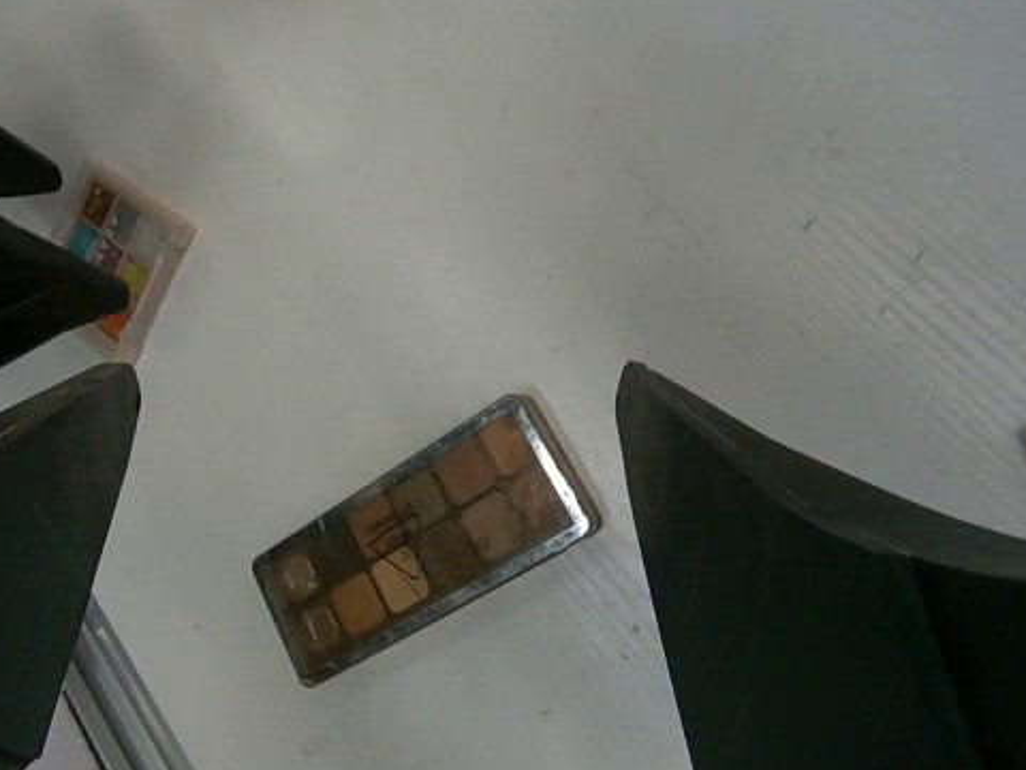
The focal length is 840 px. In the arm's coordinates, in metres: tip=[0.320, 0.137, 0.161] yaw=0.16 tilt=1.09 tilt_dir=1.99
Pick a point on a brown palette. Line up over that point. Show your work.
Brown palette: at (428, 537)
Where the gripper would land: (590, 400)
Gap right in the picture ≈ -0.058 m
Gap up in the picture ≈ -0.048 m
Picture right, in the arm's axes = (cos(yaw), sin(yaw)) = (cos(0.16), sin(0.16)) = (0.987, 0.159)
Picture up, in the arm's axes = (-sin(yaw), cos(yaw)) = (-0.159, 0.987)
Move = gap right × picture right + gap up × picture up = -0.058 × (0.987, 0.159) + (-0.048) × (-0.159, 0.987) = (-0.050, -0.057) m
Goal = tip + move = (0.320, 0.137) + (-0.050, -0.057) = (0.270, 0.080) m
Distance to move = √((-0.050)² + (-0.057)²) = 0.076 m
Lined up before the move (within 0.02 m)? 0.076 ≥ 0.02, so no
